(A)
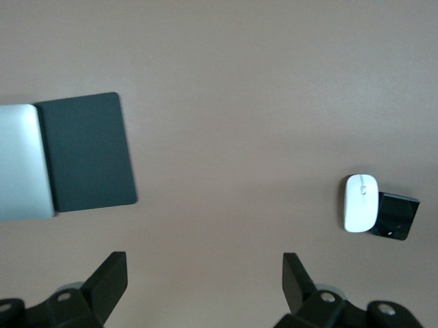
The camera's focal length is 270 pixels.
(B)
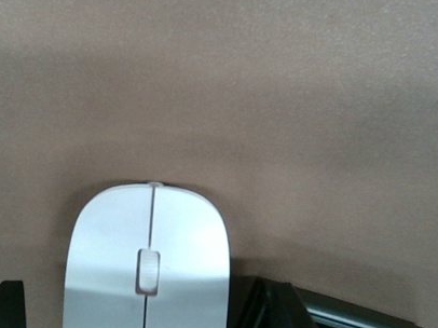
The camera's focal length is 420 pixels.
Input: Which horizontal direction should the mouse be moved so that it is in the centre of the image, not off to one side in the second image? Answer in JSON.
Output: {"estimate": "right"}
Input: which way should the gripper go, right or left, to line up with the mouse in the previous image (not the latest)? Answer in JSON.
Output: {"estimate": "right"}
